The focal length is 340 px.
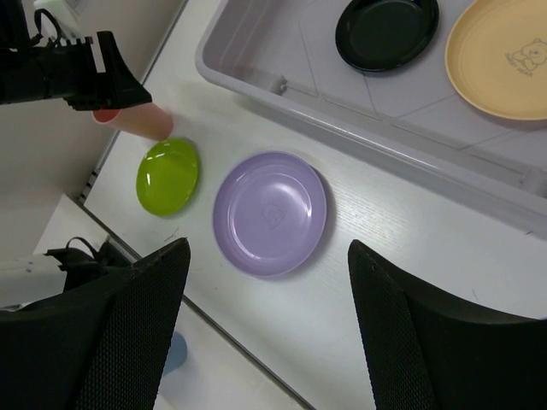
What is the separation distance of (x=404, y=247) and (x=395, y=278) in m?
0.380

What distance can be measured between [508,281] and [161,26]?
0.828 meters

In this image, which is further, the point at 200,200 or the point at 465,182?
the point at 200,200

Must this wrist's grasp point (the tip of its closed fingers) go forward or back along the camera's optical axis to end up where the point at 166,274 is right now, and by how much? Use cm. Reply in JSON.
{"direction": "back", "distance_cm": 2.9}

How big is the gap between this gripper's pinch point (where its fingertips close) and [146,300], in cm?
6.0

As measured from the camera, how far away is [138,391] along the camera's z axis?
0.098 m

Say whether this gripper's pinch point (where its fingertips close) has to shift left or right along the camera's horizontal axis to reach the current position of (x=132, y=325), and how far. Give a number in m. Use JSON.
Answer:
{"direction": "left", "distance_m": 0.036}

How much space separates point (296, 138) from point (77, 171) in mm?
546

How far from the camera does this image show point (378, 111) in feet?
1.634

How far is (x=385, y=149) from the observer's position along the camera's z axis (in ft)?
1.223

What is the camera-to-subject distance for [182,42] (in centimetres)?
70.6

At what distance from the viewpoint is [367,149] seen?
49.6 cm

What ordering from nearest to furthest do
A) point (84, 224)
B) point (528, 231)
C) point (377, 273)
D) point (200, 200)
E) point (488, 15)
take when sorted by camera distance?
point (377, 273) < point (528, 231) < point (488, 15) < point (200, 200) < point (84, 224)

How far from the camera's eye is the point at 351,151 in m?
0.507

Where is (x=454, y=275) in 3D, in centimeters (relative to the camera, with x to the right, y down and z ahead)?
(21.9, 9.2, 42.1)

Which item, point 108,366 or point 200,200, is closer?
point 108,366

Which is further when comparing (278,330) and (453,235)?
(278,330)

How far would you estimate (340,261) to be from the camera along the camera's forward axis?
0.484 m

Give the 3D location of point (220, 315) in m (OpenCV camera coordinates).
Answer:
(-0.101, 0.187, 0.552)

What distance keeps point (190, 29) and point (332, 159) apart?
0.445 metres

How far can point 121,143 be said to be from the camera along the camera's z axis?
2.402 ft

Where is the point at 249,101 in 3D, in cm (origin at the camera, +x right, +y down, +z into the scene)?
(-5.8, -18.3, 60.4)

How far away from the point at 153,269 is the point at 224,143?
523mm

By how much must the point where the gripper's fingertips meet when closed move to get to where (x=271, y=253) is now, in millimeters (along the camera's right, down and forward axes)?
(-9, 61, 379)

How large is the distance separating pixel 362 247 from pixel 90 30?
0.764 meters

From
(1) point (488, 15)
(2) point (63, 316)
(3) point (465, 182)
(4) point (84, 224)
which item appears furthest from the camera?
(4) point (84, 224)

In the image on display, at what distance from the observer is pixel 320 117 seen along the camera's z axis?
414mm
